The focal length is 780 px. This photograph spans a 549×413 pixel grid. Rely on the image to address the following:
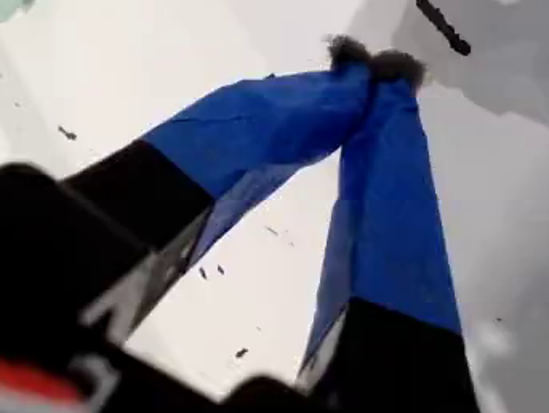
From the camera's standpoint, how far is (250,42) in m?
0.19

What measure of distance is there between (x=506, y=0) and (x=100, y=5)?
13.1 cm

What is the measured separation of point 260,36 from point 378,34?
3.6cm

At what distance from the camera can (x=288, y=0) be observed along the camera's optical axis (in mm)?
175

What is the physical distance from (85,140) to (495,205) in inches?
5.92

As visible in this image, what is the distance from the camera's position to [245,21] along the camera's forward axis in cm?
18.7

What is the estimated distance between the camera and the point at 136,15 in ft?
0.71

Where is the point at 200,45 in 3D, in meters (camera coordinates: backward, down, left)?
(-0.203, -0.042, 0.019)

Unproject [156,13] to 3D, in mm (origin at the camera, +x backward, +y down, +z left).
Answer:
(-212, -52, 32)

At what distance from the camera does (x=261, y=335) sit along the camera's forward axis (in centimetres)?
22.5

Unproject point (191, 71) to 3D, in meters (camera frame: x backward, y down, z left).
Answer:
(-0.209, -0.036, 0.022)

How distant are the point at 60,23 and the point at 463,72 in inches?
5.72

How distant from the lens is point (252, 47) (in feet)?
0.62

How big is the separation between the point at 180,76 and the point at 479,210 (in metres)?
0.09

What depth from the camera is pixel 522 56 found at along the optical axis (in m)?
0.14

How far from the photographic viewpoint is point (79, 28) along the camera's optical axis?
9.47 inches

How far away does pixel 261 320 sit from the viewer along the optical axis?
0.729ft
